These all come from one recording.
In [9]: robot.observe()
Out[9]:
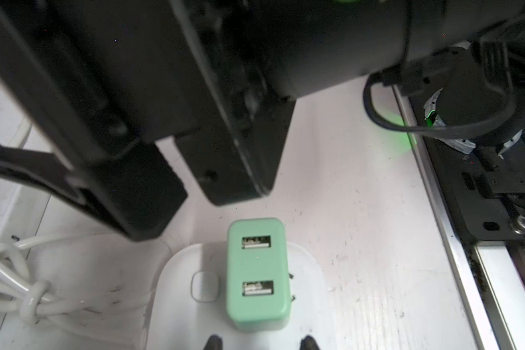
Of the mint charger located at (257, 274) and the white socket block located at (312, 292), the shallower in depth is the mint charger.
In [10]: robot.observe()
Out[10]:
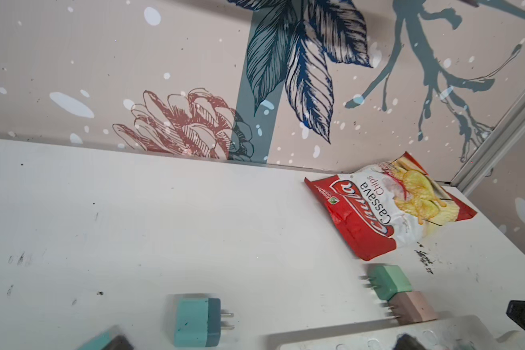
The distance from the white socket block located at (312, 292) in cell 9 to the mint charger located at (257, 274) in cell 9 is 0.055m.
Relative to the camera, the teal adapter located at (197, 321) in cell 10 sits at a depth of 0.276m.
